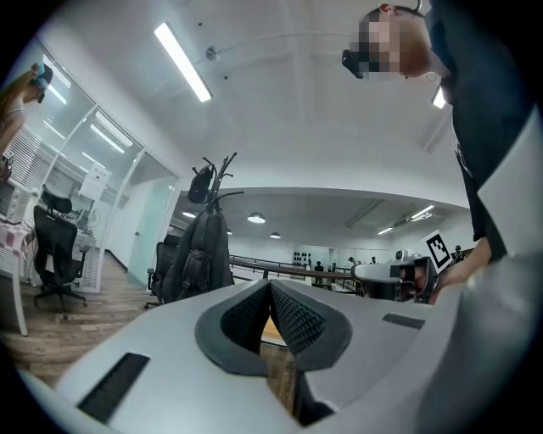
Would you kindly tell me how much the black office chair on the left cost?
I can't tell the chair's price from a photo.
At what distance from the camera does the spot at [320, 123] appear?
It's 2.1m away.
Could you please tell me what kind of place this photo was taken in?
An indoor office or workspace
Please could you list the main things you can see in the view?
Gripper jaws, people, office chairs, a coat rack, hanging dark items, ceiling lights, glass partitions, a black-and-white marker
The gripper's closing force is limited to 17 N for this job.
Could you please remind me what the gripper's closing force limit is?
17 N
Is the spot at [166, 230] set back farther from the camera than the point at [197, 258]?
Yes
